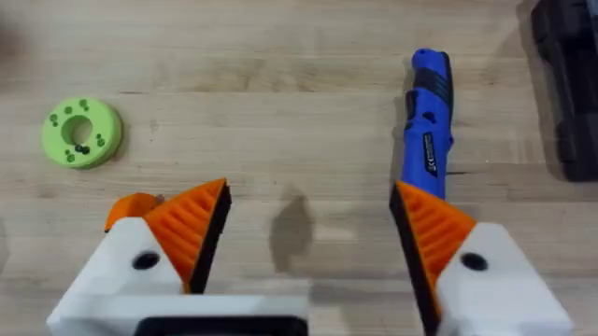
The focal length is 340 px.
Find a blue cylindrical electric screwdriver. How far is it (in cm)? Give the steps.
Location: (426, 135)
Edge pixels: (407, 122), (450, 124)
Size in the image = √((450 − 407)² + (124 − 122)²) = 43 px
Actual size ≈ 4.7 cm
Depth = focal length × actual size ÷ size in the image = 340 × 4.7 ÷ 43 = 37.2 cm
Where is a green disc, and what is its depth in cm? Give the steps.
Location: (79, 111)
Edge pixels: (42, 133), (121, 133)
Size in the image = 121 − 42 = 79 px
Actual size ≈ 9.1 cm
Depth = focal length × actual size ÷ size in the image = 340 × 9.1 ÷ 79 = 39.2 cm
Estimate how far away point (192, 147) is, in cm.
42.4
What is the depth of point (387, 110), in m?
0.43
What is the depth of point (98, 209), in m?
0.41
